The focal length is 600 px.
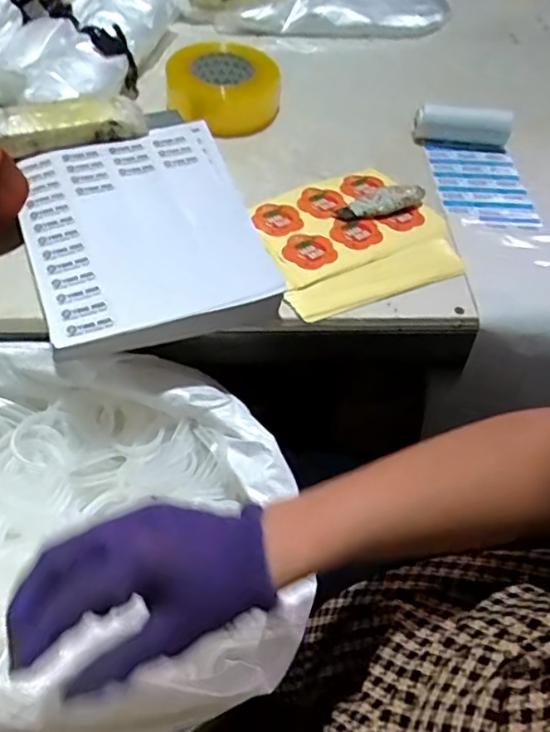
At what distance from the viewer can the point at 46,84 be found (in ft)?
2.136

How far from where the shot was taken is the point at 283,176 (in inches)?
27.99

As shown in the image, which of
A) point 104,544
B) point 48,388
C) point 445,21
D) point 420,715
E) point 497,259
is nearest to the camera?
point 104,544

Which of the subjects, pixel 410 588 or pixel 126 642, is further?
pixel 410 588

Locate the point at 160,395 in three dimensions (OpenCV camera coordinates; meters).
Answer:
(-0.105, 0.027, 0.553)

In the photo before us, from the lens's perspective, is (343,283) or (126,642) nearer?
(126,642)

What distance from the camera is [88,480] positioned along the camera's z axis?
56.4cm

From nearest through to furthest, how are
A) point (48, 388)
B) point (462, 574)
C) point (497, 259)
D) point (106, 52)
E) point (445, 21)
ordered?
1. point (462, 574)
2. point (48, 388)
3. point (497, 259)
4. point (106, 52)
5. point (445, 21)

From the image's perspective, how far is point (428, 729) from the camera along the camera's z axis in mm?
361

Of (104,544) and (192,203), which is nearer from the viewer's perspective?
(104,544)

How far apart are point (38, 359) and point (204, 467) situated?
180 mm

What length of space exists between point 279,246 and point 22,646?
1.364ft

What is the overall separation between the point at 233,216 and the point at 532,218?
1.113 ft

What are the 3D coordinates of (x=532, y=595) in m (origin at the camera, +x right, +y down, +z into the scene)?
(0.187, 0.167, 0.440)

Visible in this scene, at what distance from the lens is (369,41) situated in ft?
2.923

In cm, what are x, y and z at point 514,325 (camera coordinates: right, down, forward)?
(23.3, -4.0, 58.5)

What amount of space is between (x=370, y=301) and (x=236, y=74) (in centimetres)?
38.5

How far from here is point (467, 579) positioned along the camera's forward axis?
0.472 metres

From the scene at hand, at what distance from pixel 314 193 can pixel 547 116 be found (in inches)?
12.32

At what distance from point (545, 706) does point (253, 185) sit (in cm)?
58.1

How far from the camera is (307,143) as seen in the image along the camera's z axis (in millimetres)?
696

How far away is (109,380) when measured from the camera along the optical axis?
0.562 metres

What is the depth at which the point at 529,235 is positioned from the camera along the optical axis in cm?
66.0
